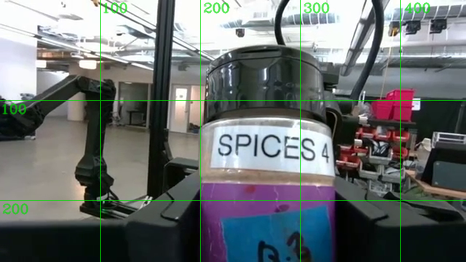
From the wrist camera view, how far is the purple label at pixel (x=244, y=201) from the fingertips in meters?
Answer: about 0.049 meters
